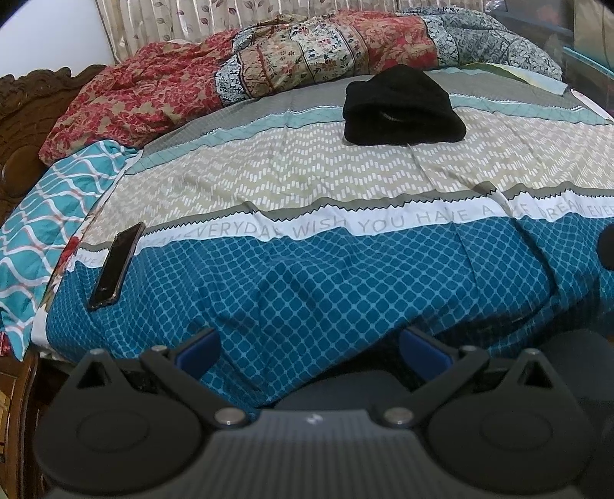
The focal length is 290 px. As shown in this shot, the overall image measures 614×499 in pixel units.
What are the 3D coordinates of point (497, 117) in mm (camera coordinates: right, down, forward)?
(373, -301, 443)

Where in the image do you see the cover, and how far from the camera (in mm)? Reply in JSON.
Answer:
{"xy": [345, 284], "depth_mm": 256}

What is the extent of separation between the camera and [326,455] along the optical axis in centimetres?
4.8

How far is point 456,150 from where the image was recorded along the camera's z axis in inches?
15.25

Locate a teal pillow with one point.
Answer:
(46, 214)

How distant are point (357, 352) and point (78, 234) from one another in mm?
654

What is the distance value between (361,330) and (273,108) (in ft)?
2.05

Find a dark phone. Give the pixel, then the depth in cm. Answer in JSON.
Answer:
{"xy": [116, 266], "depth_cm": 37.7}

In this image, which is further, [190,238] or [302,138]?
[302,138]

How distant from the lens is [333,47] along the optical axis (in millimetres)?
640

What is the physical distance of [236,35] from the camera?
80.9 centimetres

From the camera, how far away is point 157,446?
44mm

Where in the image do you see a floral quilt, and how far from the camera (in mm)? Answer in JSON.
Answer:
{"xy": [307, 53], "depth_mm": 650}

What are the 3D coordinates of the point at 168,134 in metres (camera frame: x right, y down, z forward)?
(-0.431, -0.384, 0.709)

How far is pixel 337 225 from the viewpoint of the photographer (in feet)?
1.06

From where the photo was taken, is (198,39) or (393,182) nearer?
(393,182)

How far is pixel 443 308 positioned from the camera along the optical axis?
0.23 m

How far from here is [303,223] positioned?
0.34 m

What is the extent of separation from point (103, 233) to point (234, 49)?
2.668ft

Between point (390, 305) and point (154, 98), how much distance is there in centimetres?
95.1

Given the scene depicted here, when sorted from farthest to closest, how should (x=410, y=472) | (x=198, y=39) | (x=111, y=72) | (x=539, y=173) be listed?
(x=198, y=39)
(x=111, y=72)
(x=539, y=173)
(x=410, y=472)
